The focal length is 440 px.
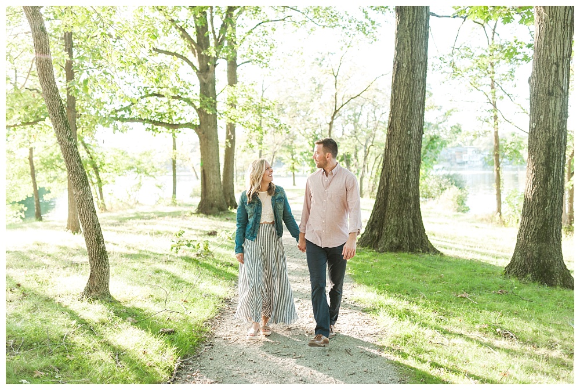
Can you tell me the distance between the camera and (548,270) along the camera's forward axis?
6.97 m

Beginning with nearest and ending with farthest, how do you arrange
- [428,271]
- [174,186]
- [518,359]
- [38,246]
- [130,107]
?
[518,359] < [428,271] < [38,246] < [130,107] < [174,186]

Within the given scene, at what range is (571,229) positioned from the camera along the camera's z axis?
654 inches

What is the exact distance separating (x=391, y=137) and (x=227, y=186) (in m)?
10.1

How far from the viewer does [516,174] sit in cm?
7281

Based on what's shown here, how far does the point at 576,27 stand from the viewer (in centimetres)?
699

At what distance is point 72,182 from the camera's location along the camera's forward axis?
5367 millimetres

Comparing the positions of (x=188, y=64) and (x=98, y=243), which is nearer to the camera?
(x=98, y=243)

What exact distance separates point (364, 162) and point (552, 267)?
26288 millimetres

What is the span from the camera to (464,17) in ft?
37.6

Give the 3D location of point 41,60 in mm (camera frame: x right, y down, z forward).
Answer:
(-2951, -1595, 5176)

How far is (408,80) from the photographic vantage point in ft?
29.7

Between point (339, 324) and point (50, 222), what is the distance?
17424 mm

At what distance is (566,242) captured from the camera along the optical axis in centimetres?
1299

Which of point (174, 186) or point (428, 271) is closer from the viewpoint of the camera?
point (428, 271)

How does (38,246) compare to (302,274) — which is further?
(38,246)

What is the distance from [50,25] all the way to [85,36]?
5125 mm

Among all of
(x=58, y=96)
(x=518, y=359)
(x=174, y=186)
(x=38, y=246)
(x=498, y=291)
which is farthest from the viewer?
(x=174, y=186)

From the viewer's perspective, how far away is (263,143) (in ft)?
63.4

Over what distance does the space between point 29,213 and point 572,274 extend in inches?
1740

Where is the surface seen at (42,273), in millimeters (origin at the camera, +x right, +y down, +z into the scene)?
(-3831, 1214, 6734)

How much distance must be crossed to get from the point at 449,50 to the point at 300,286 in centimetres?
1420

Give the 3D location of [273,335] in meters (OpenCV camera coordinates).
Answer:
(-0.18, 1.55, 4.82)
